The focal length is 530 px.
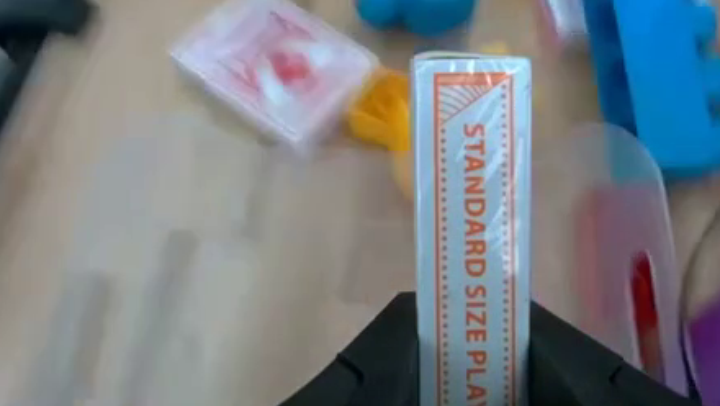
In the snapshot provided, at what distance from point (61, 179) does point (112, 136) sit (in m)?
0.032

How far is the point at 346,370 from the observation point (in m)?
0.072

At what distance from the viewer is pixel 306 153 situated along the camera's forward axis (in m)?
0.282

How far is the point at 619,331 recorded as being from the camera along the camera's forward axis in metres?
0.201

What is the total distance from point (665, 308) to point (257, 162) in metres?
0.200

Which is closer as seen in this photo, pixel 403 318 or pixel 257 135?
pixel 403 318

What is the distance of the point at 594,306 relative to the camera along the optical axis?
23.0 cm

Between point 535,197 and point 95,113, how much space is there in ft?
0.776

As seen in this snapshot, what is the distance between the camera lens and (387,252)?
25.6cm

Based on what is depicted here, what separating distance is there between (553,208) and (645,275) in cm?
8.3

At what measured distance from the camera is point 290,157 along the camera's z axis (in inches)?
11.11

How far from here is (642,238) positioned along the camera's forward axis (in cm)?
18.1

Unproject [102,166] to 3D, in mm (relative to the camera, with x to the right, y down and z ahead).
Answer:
(-131, -18, 287)

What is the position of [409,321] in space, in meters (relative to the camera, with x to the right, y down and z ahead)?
(0.009, 0.020, 0.089)

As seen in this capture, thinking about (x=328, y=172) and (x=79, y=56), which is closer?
(x=328, y=172)

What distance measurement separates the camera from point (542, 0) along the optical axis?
12.22 inches

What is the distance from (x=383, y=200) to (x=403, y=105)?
48 millimetres

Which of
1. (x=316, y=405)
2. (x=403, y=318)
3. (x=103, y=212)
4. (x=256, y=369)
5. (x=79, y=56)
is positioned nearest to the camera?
(x=316, y=405)

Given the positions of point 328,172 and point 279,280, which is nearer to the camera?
point 279,280

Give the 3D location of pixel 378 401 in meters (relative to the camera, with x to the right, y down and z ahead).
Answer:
(0.002, 0.024, 0.063)

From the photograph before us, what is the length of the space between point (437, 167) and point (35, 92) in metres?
0.299

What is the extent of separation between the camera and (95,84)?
0.310 m

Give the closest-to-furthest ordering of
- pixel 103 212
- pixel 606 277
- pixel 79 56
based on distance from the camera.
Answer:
pixel 606 277
pixel 103 212
pixel 79 56
